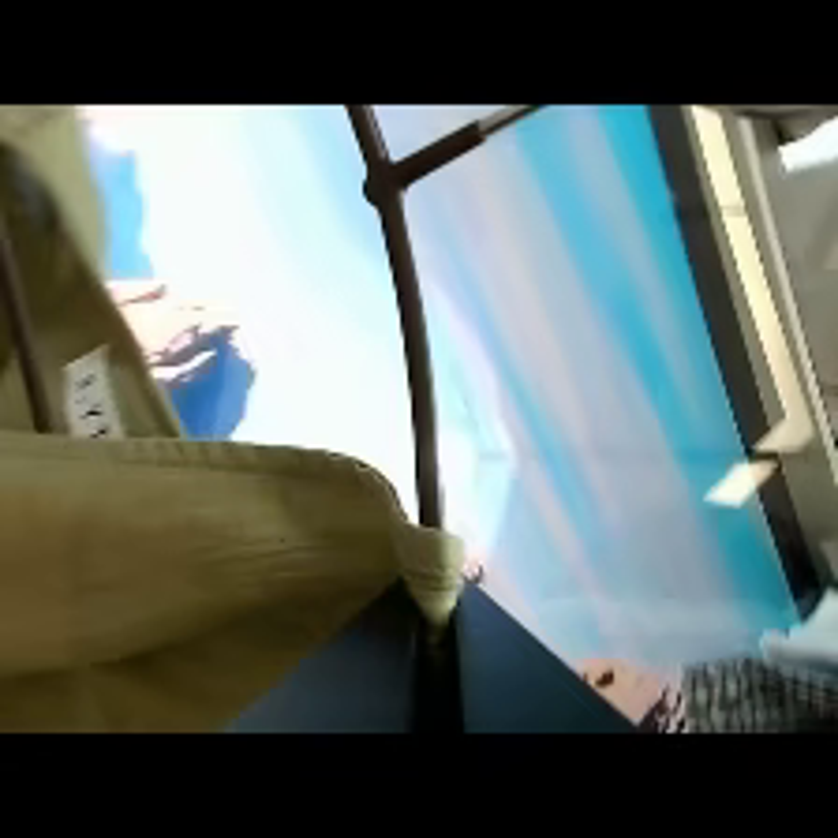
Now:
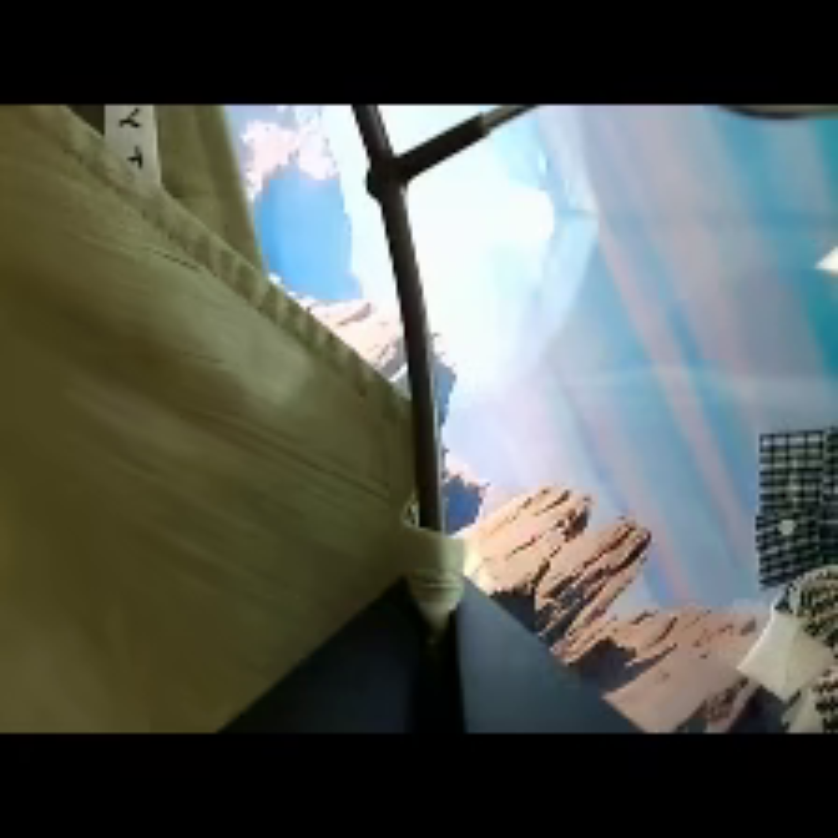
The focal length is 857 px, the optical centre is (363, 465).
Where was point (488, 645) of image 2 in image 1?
on the gripper
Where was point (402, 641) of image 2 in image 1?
on the gripper
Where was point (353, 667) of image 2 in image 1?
on the gripper
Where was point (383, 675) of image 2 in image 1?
on the gripper
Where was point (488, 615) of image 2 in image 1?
on the gripper
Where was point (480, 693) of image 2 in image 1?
on the gripper
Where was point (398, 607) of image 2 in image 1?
on the gripper
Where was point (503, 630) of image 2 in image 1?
on the gripper
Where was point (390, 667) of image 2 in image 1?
on the gripper
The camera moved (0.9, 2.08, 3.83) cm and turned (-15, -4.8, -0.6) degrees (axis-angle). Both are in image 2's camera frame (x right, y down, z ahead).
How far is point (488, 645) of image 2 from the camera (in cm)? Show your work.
Match in image 1: it moves with the camera, so can't triangulate
Depth by eye ≈ 12.9 cm
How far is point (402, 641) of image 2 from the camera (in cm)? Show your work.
Match in image 1: it moves with the camera, so can't triangulate
Depth by eye ≈ 13.1 cm
